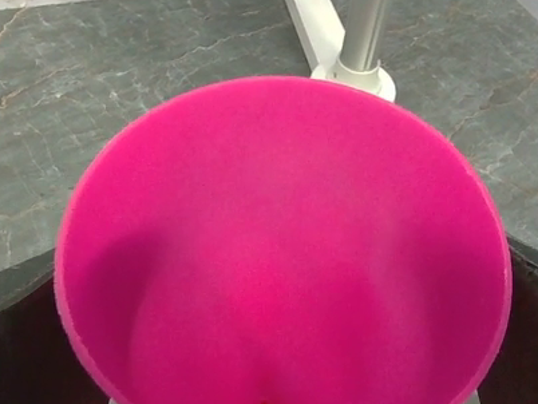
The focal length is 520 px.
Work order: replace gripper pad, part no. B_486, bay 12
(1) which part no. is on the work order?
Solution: B_486
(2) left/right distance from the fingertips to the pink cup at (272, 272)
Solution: left 0.5 cm
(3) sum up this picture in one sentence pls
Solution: A large smooth pink rounded object fills most of the view, with a metallic pole on a white base and a grey marble-look surface behind it.
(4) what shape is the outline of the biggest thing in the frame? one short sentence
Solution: Its outline is rounded, close to an oval.
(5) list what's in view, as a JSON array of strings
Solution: ["pink rounded object", "grey veined surface", "metallic pole", "white base piece", "dark areas at the lower sides"]
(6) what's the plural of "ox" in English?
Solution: Oxen
